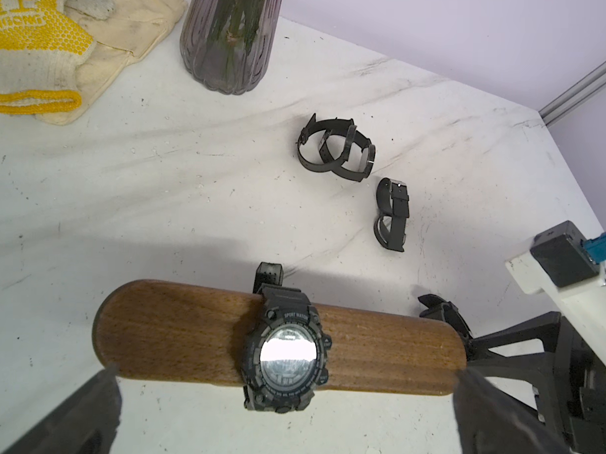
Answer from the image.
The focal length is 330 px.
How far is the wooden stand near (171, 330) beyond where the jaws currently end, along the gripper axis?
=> approx. 7.1 cm
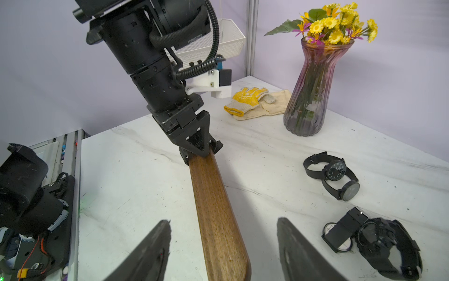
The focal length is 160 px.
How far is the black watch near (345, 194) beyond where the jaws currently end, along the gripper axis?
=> approx. 15.4 cm
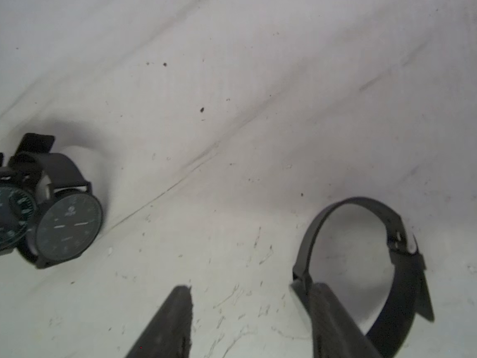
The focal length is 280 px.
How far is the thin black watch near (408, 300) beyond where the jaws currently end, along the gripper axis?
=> approx. 2.7 cm
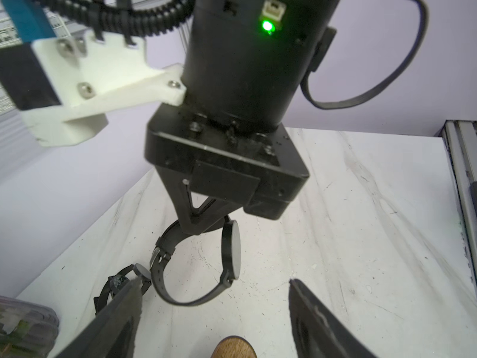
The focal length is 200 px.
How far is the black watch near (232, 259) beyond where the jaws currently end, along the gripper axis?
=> approx. 5.4 cm
